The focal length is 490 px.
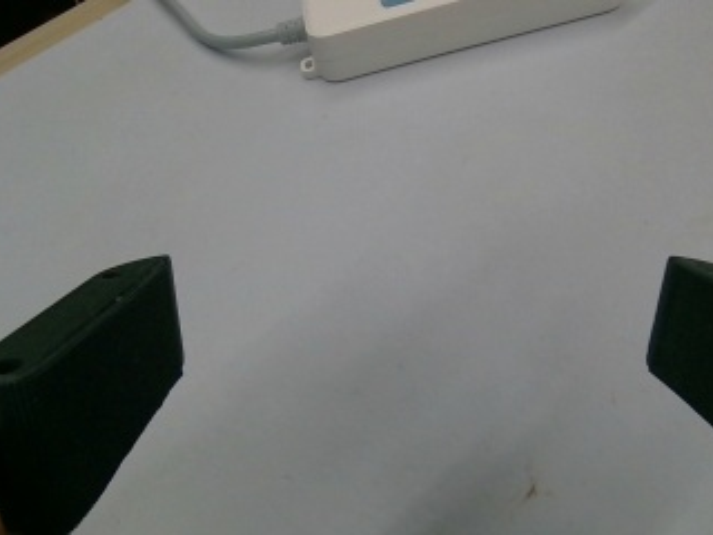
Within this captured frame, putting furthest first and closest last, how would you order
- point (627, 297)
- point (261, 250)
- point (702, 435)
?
point (261, 250) → point (627, 297) → point (702, 435)

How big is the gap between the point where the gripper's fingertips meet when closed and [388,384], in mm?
72

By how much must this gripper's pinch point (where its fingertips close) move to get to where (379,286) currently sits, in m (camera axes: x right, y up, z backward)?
(-0.006, -0.005, -0.081)

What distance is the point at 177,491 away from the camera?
170mm

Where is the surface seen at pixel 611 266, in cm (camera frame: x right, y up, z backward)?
(9.4, 0.0, -17.3)

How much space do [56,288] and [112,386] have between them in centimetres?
18.8

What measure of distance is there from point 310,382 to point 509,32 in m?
0.203

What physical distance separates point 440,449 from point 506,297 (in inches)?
2.35

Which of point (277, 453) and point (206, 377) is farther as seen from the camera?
point (206, 377)

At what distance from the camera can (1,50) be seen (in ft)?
1.189

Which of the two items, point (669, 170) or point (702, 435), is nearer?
point (702, 435)

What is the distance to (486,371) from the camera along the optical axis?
165 millimetres

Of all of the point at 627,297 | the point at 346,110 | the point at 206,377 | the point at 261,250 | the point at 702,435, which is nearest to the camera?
the point at 702,435

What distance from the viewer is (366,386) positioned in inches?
6.80

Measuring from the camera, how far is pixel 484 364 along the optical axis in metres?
0.167

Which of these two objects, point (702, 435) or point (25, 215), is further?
point (25, 215)

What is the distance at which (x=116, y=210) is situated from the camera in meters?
0.249

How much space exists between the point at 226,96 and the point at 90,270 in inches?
4.74

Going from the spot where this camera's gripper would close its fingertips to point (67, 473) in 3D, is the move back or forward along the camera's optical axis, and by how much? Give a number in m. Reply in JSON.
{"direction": "back", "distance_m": 0.045}

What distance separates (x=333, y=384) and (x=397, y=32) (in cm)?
17.6

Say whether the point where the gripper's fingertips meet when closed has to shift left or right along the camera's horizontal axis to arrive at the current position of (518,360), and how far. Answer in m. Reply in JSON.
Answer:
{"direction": "right", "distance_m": 0.041}

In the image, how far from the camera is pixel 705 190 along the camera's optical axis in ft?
0.579

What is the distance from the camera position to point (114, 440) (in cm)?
7.5

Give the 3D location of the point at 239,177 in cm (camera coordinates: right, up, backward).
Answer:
(-5.8, 4.5, -24.2)

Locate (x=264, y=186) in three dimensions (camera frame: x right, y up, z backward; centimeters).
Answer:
(-4.4, 3.9, -23.5)

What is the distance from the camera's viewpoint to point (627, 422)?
0.480ft
